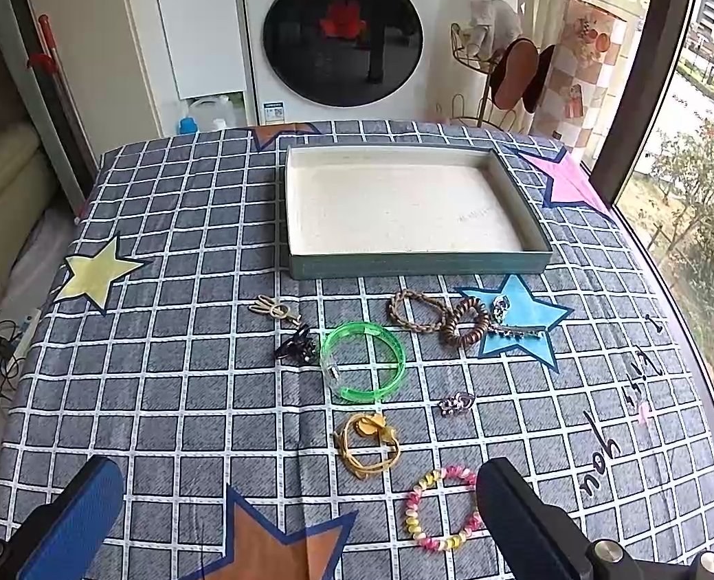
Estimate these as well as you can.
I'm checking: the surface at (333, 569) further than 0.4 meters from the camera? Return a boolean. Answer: false
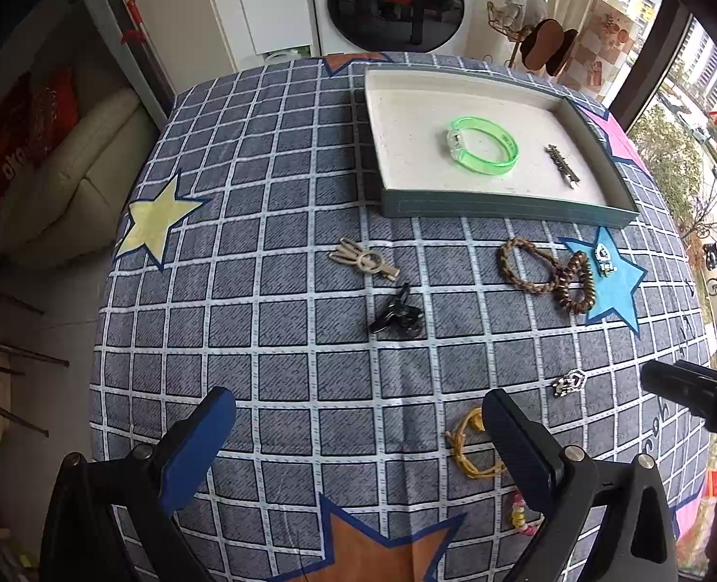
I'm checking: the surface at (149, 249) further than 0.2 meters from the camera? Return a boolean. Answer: true
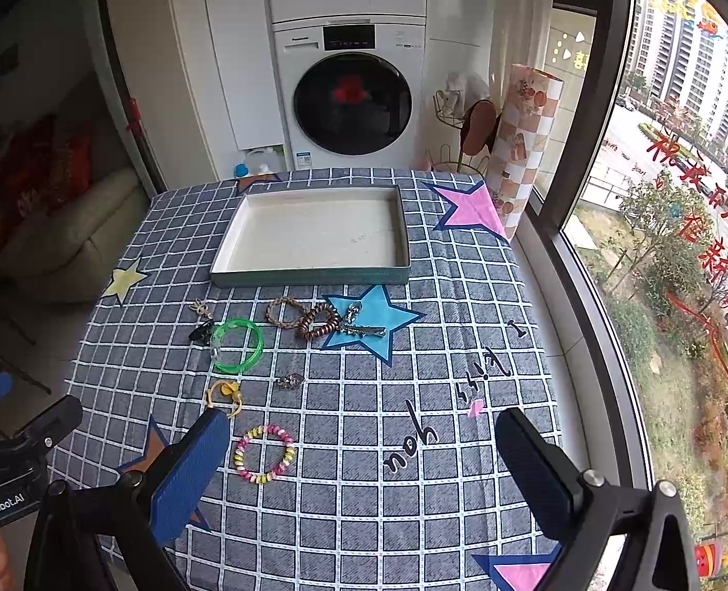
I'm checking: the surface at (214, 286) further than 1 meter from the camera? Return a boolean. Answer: false
